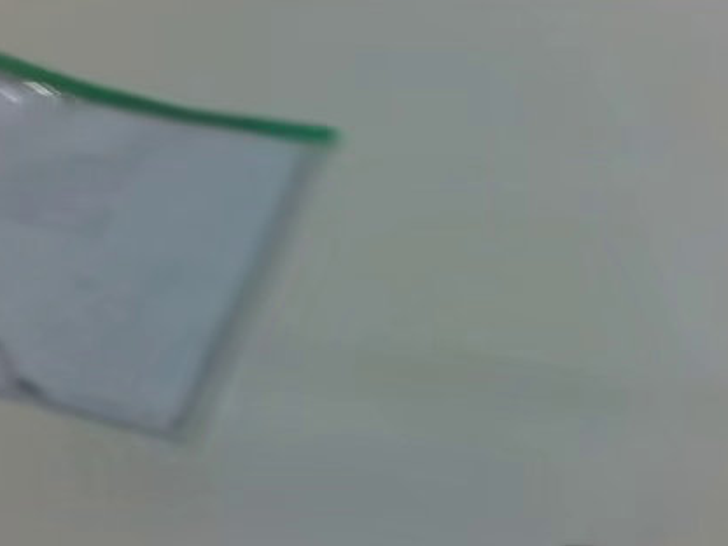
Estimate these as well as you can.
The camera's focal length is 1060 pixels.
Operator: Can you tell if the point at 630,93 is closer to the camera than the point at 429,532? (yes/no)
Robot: No.
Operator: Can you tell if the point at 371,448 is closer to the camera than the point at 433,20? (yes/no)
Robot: Yes.
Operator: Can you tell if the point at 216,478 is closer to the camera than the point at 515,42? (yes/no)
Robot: Yes.
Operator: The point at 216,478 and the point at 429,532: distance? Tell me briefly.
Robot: As the crow flies, the point at 216,478 to the point at 429,532 is 10.7 cm.
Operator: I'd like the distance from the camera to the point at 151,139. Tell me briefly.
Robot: The distance between the lens and the point at 151,139 is 65.3 cm.
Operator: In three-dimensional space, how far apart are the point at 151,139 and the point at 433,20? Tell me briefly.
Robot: The distance of the point at 151,139 from the point at 433,20 is about 19.5 cm.
